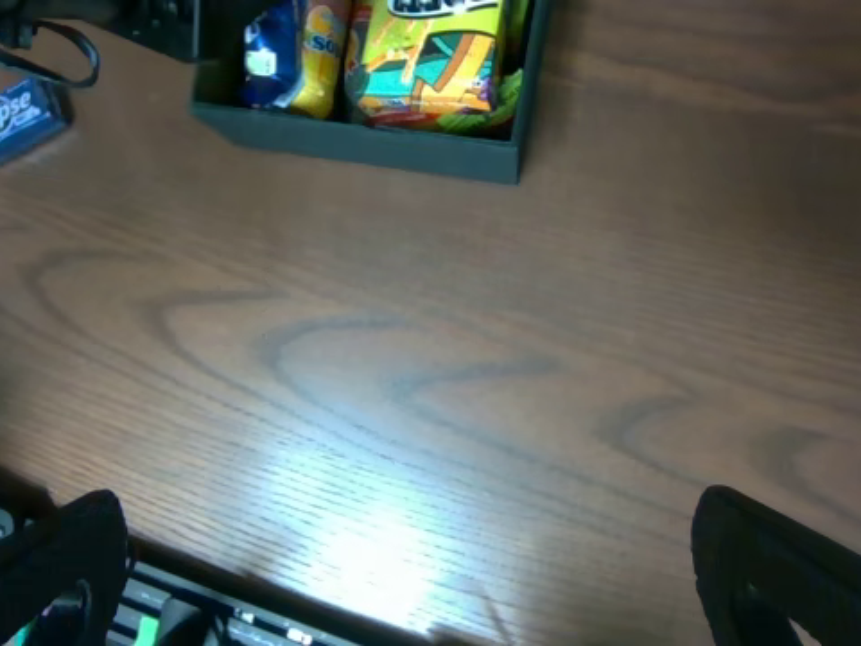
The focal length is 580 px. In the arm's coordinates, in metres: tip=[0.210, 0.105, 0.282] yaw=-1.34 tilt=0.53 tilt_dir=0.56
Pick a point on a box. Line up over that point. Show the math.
Box: pixel (438, 153)
Going straight down, the gripper lands at: (484, 403)
Offset right in the picture: about -0.025 m
Offset up in the picture: about 0.152 m
Picture right, in the arm's axes = (cos(yaw), sin(yaw)) = (cos(-1.34), sin(-1.34)) = (0.229, -0.973)
Picture up, in the arm's axes = (-sin(yaw), cos(yaw)) = (0.973, 0.229)
Move = offset right * picture right + offset up * picture up = -0.025 * (0.229, -0.973) + 0.152 * (0.973, 0.229) = (0.142, 0.059) m
Goal = tip + move = (0.210, 0.105) + (0.142, 0.059) = (0.352, 0.164) m
Distance to move = sqrt(0.142^2 + 0.059^2) = 0.154 m
Lined up already (within 0.02 m)? 0.154 >= 0.02, so no
